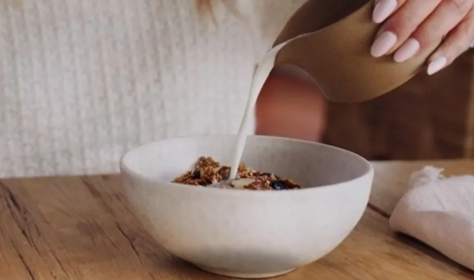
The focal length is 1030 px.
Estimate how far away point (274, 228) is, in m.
0.606
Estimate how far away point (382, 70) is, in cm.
68.7
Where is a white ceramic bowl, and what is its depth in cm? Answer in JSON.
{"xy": [248, 213], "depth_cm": 60.0}
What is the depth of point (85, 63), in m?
0.932
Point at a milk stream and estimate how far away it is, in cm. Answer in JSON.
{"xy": [251, 103], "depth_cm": 74.3}
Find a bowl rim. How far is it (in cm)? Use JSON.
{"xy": [247, 191], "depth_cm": 59.6}
